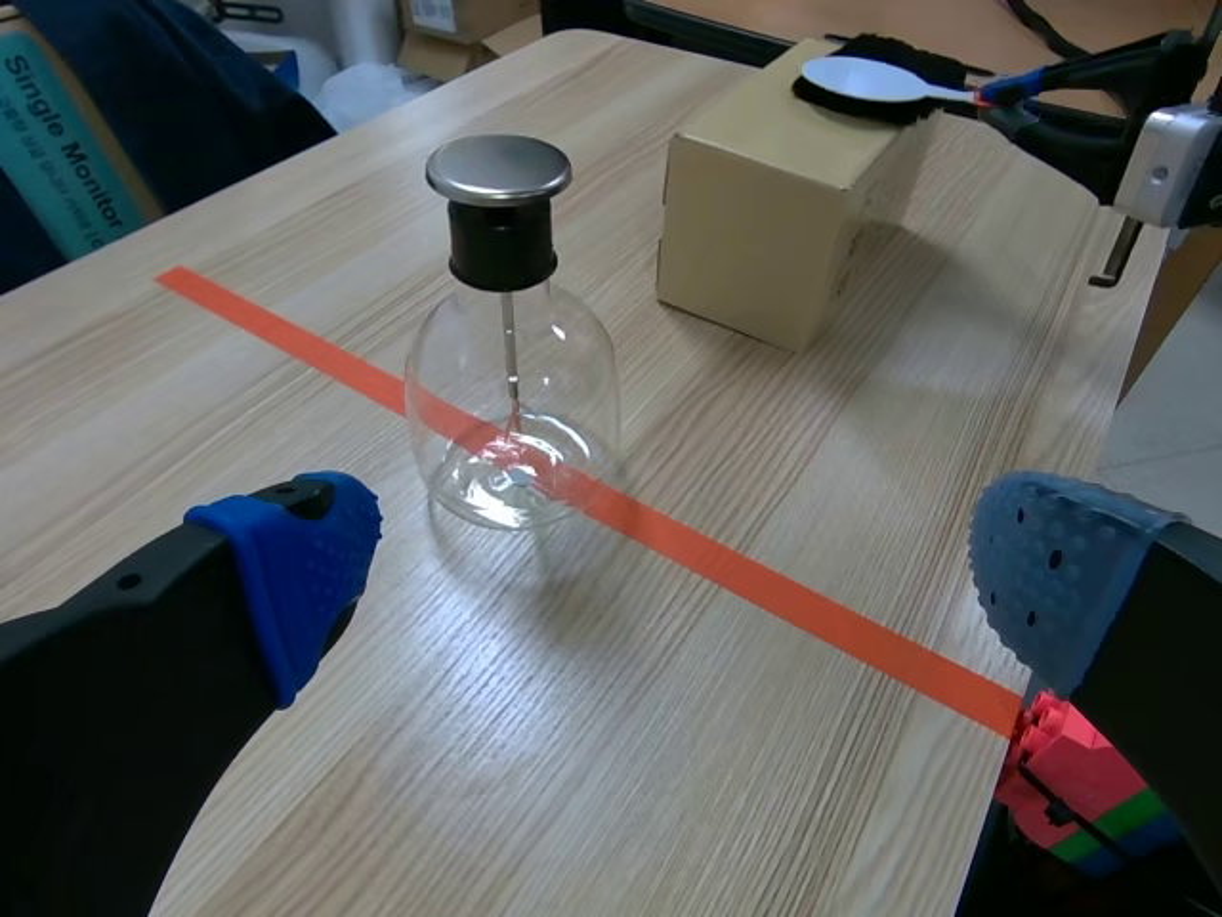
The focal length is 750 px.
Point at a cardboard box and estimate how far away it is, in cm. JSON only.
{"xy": [783, 186], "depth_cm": 36.7}
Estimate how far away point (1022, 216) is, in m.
0.536
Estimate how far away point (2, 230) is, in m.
0.484
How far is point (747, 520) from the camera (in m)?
0.351
